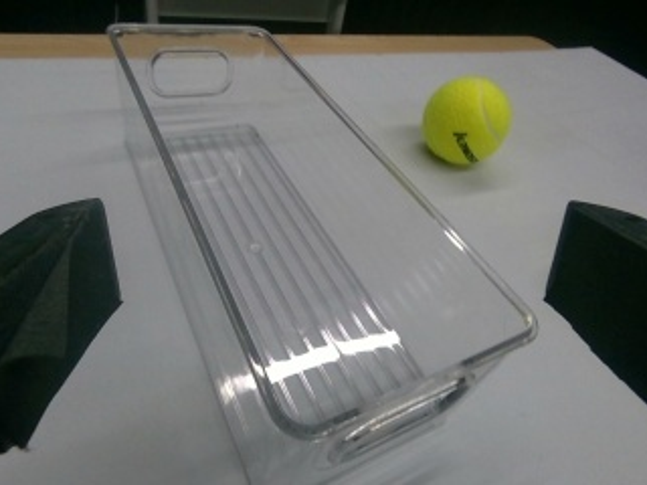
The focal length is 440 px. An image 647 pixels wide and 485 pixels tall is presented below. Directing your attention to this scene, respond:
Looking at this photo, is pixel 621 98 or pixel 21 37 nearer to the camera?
pixel 21 37

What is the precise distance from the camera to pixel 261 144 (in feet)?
1.041

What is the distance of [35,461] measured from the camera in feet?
0.494

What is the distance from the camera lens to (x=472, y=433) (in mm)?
196

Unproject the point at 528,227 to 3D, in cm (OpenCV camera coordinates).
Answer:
(14.7, -1.1, 31.8)

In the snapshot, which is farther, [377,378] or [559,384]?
[559,384]

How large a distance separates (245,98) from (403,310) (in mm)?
190

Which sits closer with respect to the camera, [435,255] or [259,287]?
[435,255]

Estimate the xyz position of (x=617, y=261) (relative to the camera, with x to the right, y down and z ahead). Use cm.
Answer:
(5.1, 0.3, 7.6)

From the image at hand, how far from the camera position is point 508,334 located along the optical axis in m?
0.161

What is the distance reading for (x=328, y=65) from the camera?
448 mm

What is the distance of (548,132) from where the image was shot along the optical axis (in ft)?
1.454

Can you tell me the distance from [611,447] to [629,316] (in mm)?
176

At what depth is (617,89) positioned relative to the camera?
1.933 ft

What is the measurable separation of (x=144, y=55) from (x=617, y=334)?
0.894 feet

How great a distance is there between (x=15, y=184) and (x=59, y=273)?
0.223m

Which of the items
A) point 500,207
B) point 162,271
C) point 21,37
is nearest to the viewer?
point 162,271

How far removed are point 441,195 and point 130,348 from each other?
0.766ft

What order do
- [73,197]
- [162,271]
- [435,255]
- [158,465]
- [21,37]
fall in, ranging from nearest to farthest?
[158,465], [435,255], [162,271], [73,197], [21,37]

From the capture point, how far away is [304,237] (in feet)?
0.856

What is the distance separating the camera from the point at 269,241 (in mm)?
253

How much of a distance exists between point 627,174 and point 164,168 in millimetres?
422

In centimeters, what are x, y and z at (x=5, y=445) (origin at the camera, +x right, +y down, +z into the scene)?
(-4.3, 2.8, 5.8)
